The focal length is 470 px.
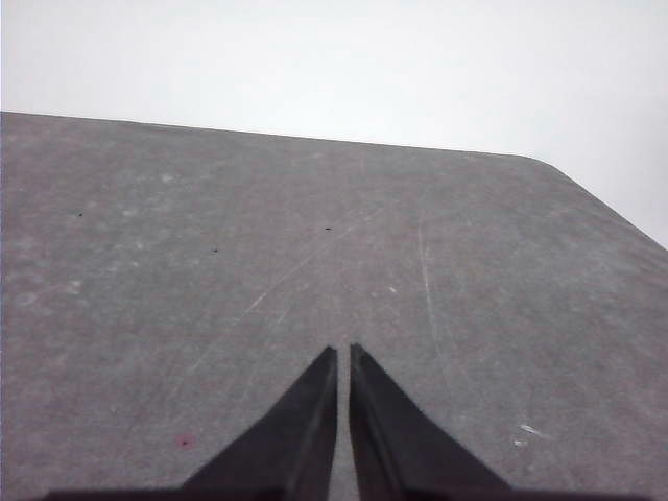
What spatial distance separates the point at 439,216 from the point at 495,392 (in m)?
0.256

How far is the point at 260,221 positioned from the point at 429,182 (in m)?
0.254

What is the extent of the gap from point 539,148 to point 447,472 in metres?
0.749

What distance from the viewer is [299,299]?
35.9 cm

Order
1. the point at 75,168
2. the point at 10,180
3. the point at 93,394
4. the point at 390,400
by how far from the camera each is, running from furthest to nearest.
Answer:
the point at 75,168 > the point at 10,180 > the point at 93,394 > the point at 390,400

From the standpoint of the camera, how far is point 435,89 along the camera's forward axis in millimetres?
678

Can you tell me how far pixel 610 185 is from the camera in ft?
2.540

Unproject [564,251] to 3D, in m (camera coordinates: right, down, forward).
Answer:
(0.226, 0.002, 0.486)

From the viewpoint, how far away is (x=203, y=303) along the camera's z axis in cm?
33.9

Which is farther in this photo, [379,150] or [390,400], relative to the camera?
[379,150]

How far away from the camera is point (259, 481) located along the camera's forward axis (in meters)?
0.068

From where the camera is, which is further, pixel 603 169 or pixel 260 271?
pixel 603 169

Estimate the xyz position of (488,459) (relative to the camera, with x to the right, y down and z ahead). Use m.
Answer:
(0.078, 0.113, 0.255)

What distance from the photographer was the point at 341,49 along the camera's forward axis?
64.0cm

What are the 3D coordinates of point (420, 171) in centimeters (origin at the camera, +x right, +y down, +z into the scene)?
(10.5, -10.5, 64.1)

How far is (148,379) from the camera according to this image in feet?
0.897

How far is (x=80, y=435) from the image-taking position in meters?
0.237

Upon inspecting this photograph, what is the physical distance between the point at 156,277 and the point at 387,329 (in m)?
0.179

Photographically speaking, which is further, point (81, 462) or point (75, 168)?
point (75, 168)

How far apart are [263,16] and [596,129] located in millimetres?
516

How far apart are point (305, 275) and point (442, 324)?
4.56 inches

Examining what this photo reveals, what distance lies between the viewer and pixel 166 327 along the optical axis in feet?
1.028

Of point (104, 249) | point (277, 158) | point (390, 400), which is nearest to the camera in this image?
point (390, 400)
